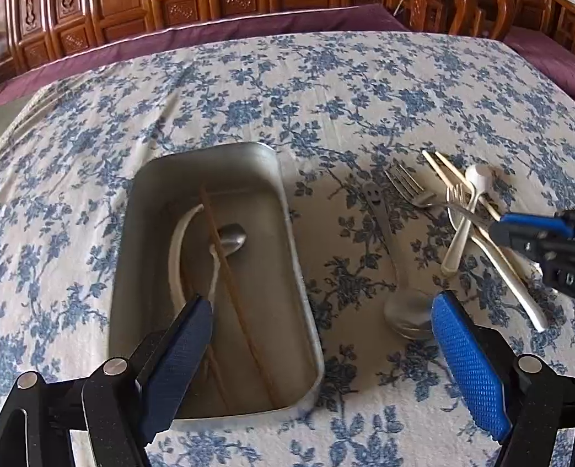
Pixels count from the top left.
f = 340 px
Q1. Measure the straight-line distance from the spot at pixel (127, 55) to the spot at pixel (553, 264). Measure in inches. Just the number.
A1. 45.2

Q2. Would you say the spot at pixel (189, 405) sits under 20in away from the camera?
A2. Yes.

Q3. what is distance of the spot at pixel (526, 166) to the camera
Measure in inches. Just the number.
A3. 12.5

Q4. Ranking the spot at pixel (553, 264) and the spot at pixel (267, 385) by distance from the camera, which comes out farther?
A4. spot at pixel (267, 385)

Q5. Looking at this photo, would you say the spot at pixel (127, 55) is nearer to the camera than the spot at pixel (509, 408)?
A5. No.

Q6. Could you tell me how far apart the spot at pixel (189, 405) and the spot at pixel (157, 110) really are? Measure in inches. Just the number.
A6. 14.7

